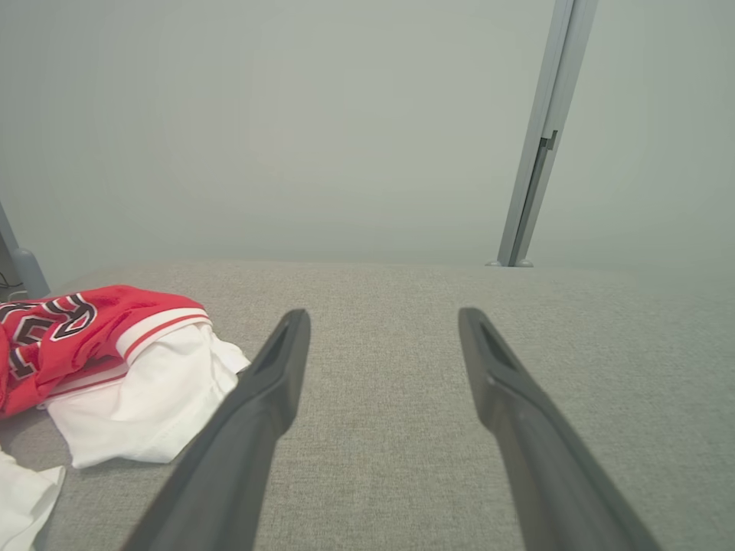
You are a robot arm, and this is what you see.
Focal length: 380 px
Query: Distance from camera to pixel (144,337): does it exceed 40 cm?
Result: no
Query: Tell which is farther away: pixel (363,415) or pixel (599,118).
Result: pixel (599,118)
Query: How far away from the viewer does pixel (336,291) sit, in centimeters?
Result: approximately 40.2 cm
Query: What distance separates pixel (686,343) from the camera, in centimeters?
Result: approximately 32.5 cm
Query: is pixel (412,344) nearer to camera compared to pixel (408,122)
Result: yes
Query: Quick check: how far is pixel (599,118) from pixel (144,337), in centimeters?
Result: approximately 77.0 cm
